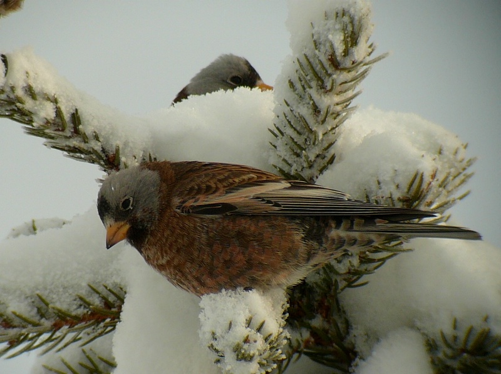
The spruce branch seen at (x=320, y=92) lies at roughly 0.26 meters from the camera.
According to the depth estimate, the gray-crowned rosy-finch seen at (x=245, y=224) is 0.28 meters from the camera.
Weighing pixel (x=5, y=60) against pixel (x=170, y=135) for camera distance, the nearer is pixel (x=5, y=60).
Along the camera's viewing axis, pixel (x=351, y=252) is 0.27 meters out.
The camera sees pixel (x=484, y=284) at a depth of 0.24 meters.
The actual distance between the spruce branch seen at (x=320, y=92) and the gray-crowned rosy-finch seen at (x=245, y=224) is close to 0.06 meters.
